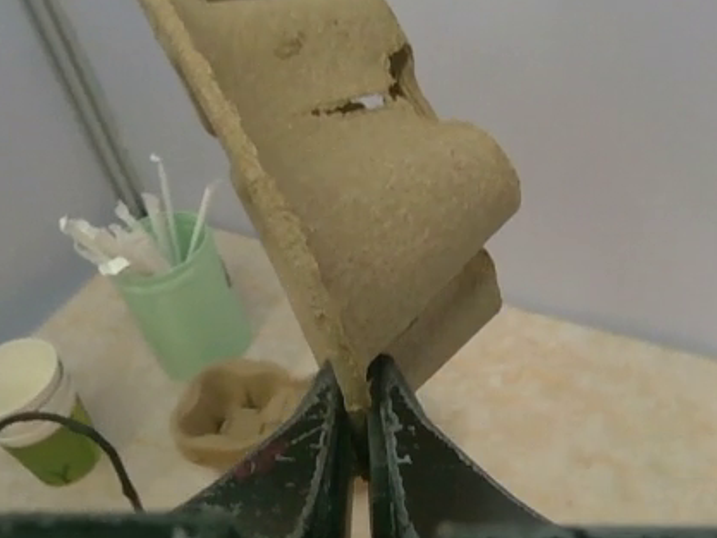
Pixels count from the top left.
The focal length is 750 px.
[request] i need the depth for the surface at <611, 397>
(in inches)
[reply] 27.9 inches
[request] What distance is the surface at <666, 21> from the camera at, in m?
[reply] 0.542 meters
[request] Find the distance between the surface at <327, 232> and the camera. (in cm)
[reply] 12.6 centimeters
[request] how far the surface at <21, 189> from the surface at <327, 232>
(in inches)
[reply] 35.8 inches
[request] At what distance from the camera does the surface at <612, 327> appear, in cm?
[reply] 77.2 centimeters
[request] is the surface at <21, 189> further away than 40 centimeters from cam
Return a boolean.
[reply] true
